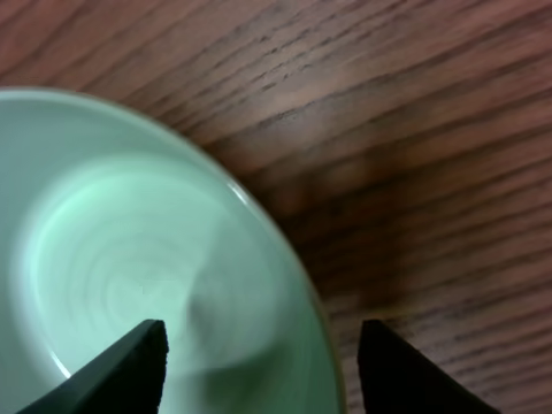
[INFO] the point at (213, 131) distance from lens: 10.9 centimeters
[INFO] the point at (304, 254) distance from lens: 11.1 centimeters
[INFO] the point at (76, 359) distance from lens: 12.4 centimeters
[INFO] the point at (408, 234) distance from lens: 10.6 centimeters
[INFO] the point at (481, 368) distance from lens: 11.0 centimeters
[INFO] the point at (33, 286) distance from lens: 11.9 centimeters
